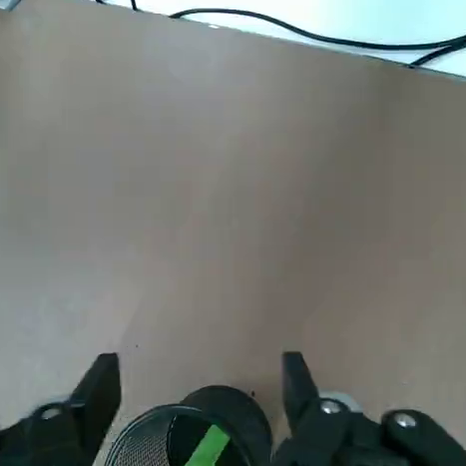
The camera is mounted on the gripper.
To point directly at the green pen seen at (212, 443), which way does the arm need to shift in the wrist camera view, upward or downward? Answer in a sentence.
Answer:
That's a move down.
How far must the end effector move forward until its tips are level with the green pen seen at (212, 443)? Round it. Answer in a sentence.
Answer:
It's 4 inches.
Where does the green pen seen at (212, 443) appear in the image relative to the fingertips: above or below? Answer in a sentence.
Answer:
The green pen seen at (212, 443) appears below the fingertips in the image.
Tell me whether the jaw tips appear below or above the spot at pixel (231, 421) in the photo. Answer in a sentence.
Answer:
In the photo, the jaw tips are above the spot at pixel (231, 421).
